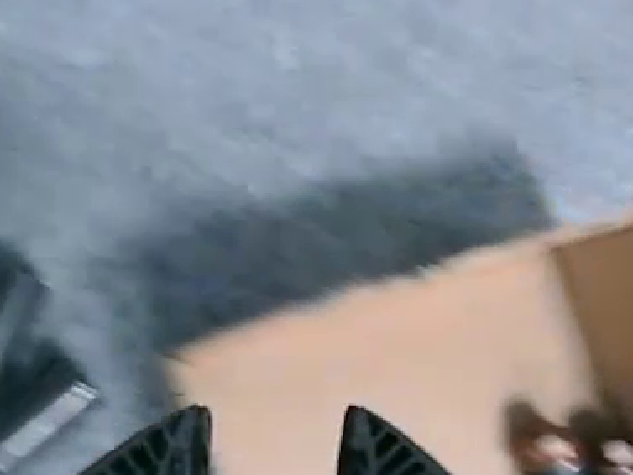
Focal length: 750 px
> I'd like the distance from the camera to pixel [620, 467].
Its depth is about 255mm.
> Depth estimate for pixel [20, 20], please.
Its depth is about 237mm.
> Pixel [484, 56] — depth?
Looks like 285mm.
